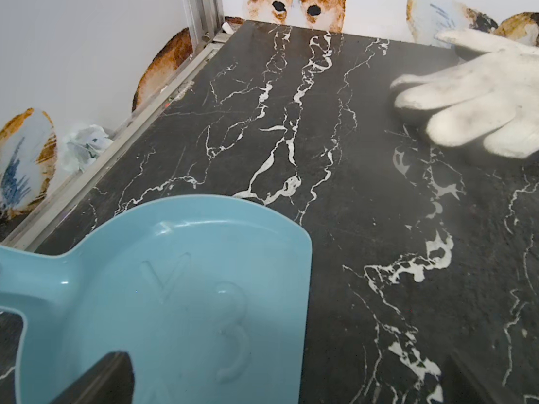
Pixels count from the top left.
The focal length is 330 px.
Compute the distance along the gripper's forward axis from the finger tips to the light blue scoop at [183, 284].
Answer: approx. 0.084 metres
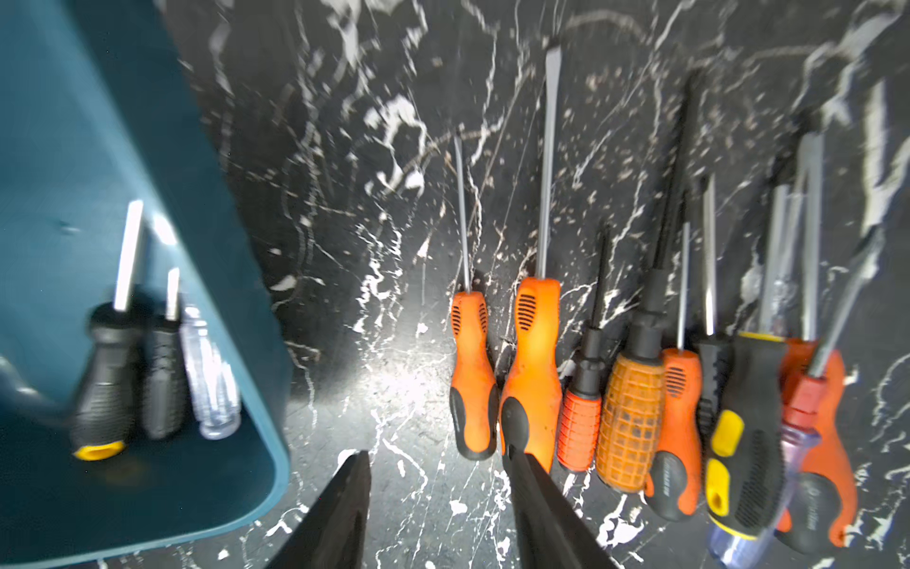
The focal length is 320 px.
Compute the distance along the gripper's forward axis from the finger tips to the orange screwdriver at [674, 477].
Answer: approx. 0.041 metres
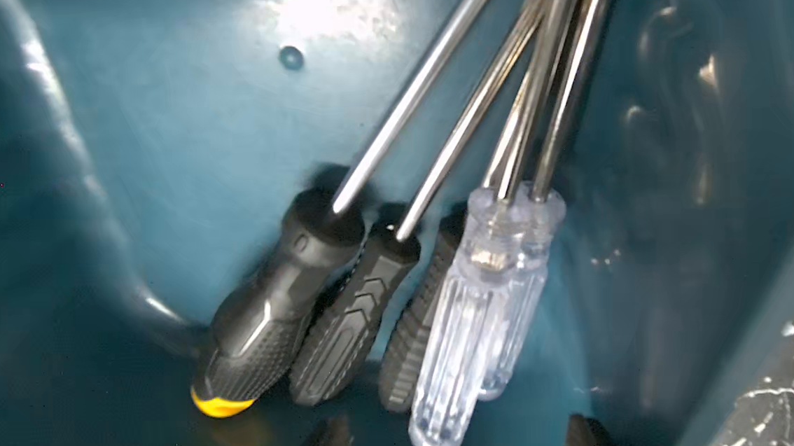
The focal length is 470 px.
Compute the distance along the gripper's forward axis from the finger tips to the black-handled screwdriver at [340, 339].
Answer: approx. 0.040 metres
